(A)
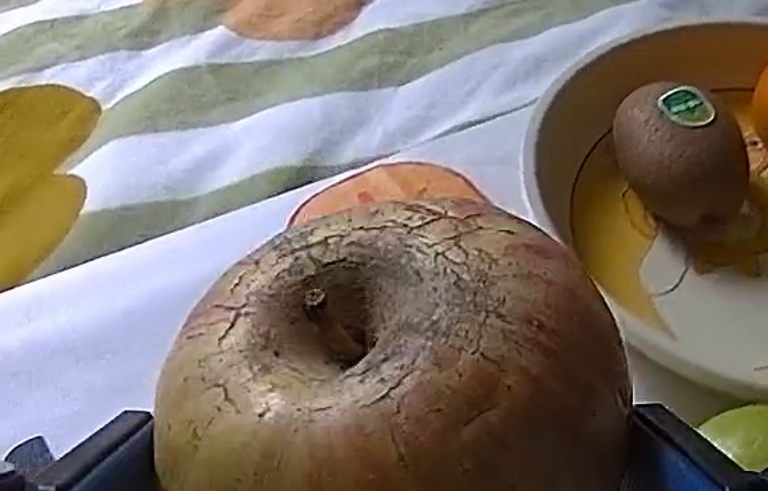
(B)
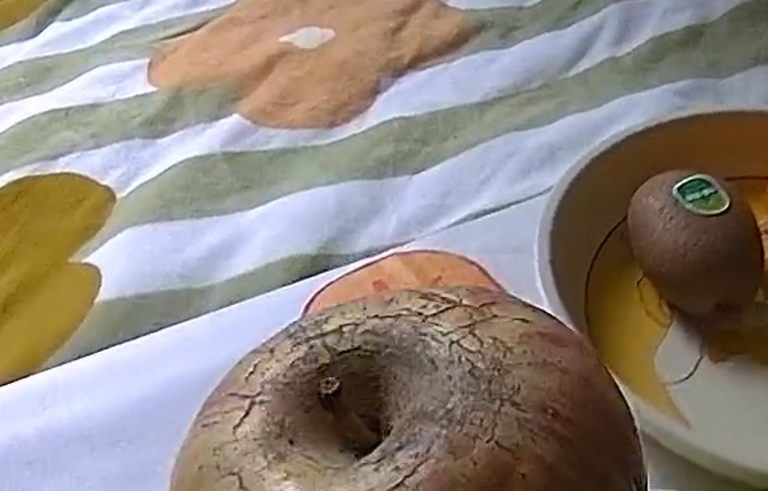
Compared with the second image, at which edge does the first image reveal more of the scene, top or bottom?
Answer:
Bottom.
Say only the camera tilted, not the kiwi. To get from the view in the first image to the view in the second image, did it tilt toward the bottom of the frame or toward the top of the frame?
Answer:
Toward the top of the frame.
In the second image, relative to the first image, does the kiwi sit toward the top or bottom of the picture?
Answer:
Bottom.
